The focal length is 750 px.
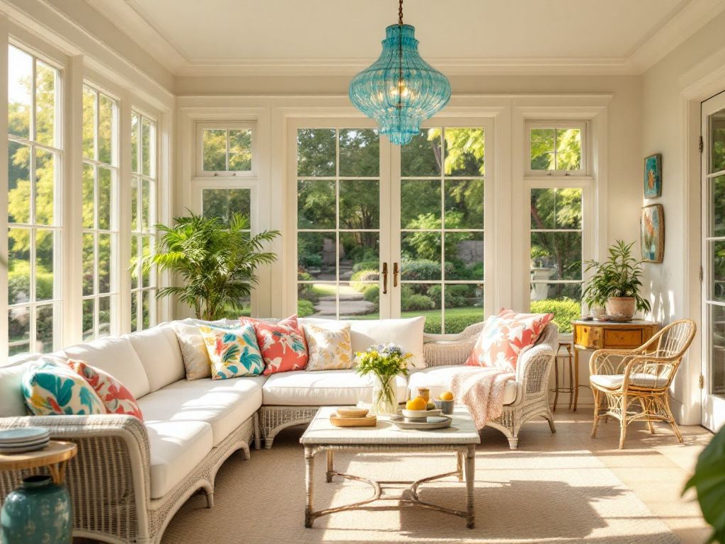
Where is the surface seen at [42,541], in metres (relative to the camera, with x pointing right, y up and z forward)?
(-1.13, -0.95, 2.70)

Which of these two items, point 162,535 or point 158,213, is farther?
point 158,213

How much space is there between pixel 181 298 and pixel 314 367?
142 centimetres

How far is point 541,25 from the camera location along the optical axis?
547 cm

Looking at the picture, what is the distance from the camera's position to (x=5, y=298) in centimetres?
395

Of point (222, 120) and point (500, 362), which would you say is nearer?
point (500, 362)

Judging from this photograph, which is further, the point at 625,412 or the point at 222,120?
the point at 222,120

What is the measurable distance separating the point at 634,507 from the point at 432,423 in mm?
1108

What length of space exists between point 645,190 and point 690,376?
65.3 inches

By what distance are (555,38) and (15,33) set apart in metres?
3.80

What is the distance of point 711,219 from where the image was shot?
17.6ft

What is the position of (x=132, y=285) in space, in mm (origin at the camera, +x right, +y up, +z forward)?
(-1803, -103, 5973)

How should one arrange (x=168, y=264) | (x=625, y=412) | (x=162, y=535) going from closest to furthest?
(x=162, y=535) → (x=625, y=412) → (x=168, y=264)

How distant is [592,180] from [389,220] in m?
1.84

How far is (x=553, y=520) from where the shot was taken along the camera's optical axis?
141 inches

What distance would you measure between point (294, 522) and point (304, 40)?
3.76 metres

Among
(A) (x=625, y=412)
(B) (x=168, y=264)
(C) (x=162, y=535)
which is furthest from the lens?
(B) (x=168, y=264)

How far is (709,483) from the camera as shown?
4.21ft

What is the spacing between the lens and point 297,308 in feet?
22.3

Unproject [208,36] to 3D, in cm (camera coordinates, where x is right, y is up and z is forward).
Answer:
(-118, 180, 581)

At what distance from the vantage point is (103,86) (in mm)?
5242

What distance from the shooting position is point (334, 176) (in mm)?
6749

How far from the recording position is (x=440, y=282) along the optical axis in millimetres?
6724
